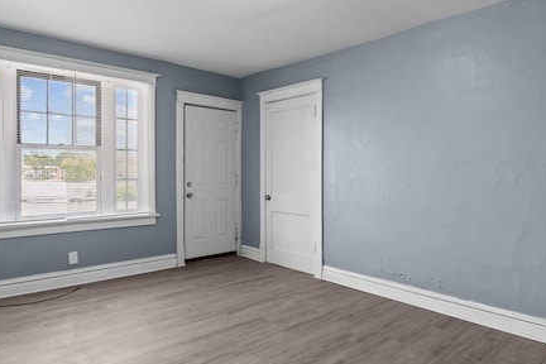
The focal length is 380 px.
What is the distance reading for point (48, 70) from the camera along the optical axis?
3.97 meters

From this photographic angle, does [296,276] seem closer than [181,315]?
No

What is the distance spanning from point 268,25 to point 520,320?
129 inches

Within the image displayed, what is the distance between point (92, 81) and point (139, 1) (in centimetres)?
158

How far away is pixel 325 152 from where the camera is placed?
14.8 ft

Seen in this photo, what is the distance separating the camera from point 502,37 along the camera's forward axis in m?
3.10

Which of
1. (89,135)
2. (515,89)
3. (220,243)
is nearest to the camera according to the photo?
(515,89)

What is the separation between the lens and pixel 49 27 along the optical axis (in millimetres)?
3665

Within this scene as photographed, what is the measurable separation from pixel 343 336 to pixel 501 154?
1.92 meters

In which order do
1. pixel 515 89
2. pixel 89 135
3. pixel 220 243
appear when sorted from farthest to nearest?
1. pixel 220 243
2. pixel 89 135
3. pixel 515 89

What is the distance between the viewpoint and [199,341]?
281cm

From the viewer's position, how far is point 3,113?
147 inches

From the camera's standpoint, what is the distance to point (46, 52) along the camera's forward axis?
392cm

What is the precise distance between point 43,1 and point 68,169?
5.73ft

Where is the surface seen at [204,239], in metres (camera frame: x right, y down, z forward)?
(-0.96, 0.80, 5.34)

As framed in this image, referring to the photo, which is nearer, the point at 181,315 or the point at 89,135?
the point at 181,315

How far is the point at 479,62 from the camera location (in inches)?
128

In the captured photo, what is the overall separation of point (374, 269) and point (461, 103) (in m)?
1.83

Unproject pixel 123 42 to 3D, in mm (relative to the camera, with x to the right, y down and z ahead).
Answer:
(-1610, -1500, 4093)

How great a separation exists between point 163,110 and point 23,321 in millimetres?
2749

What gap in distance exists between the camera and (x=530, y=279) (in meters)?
2.97

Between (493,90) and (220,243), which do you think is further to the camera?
(220,243)

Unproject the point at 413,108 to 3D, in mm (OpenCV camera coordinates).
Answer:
(1353, -711, 3700)
